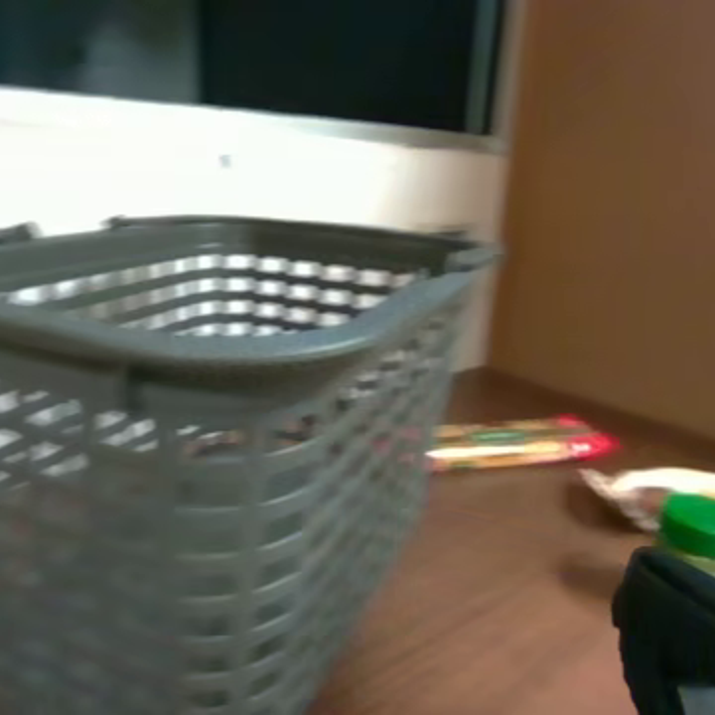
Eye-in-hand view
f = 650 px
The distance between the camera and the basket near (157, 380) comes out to 0.217 m.
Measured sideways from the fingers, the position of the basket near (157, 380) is 0.048 m to the left.
